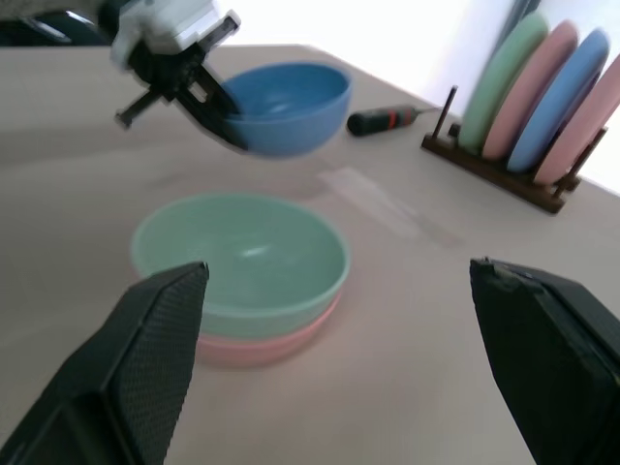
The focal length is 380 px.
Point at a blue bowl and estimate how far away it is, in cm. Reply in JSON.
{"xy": [278, 97], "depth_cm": 40.2}
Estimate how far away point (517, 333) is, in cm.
7.7
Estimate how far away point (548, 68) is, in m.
0.443
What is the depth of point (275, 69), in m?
0.393
